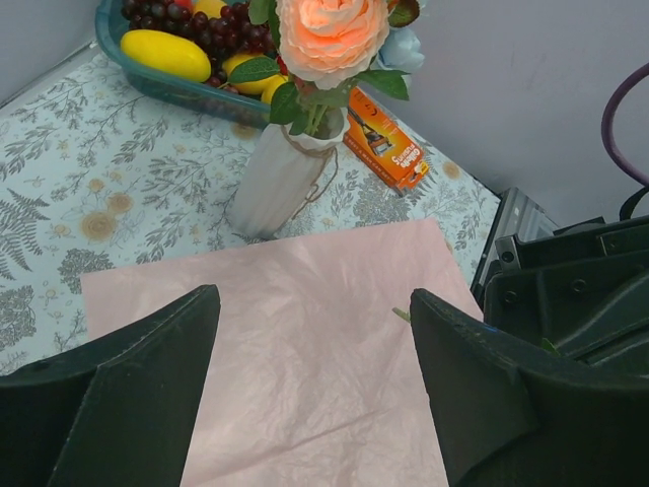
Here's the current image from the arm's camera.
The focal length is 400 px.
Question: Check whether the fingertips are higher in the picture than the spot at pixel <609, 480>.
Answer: Yes.

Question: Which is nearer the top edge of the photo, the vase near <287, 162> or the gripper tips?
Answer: The vase near <287, 162> is nearer the top of the photo than the gripper tips.

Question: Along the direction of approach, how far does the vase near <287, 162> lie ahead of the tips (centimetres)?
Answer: Roughly 24.4 centimetres.

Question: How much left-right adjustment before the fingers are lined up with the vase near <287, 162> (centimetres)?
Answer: I'd say 3.0 centimetres to the left.

